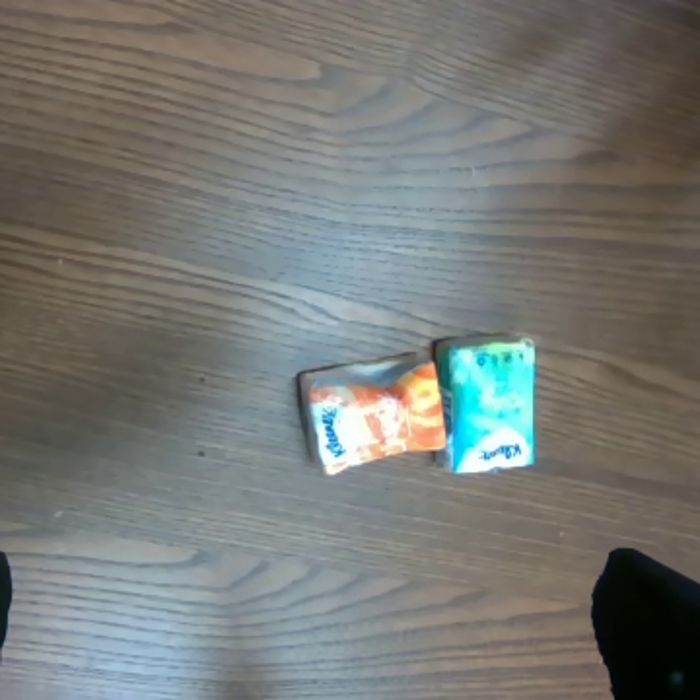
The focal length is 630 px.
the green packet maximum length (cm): 7.6
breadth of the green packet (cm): 5.1
